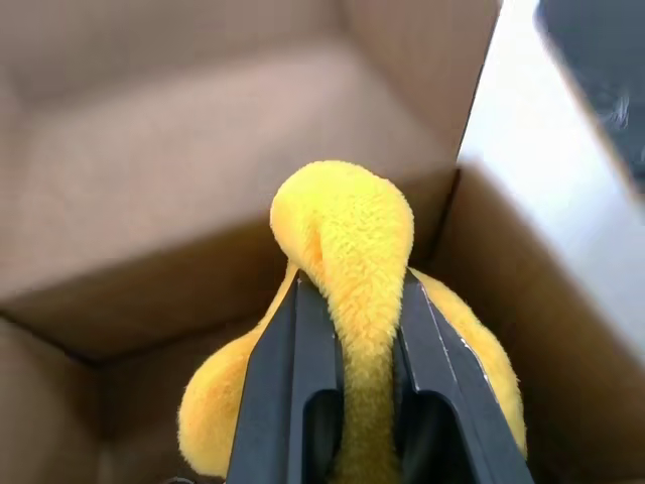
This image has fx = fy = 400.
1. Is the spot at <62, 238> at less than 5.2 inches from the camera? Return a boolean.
False
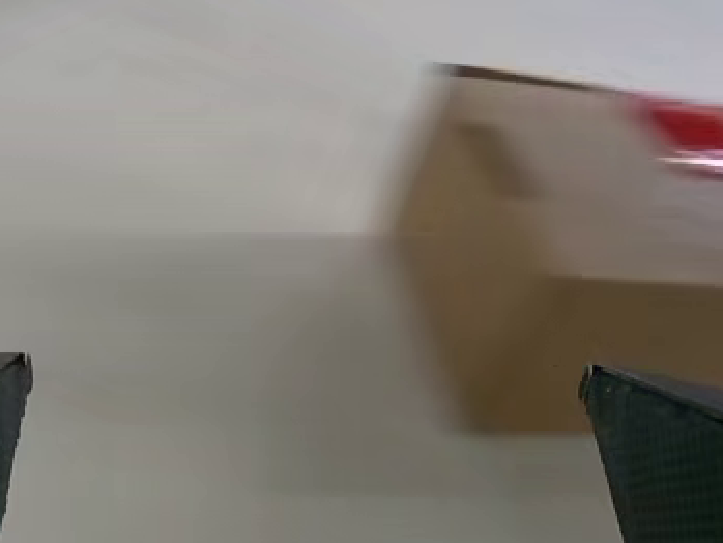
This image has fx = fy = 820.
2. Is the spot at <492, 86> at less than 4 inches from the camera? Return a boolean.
False
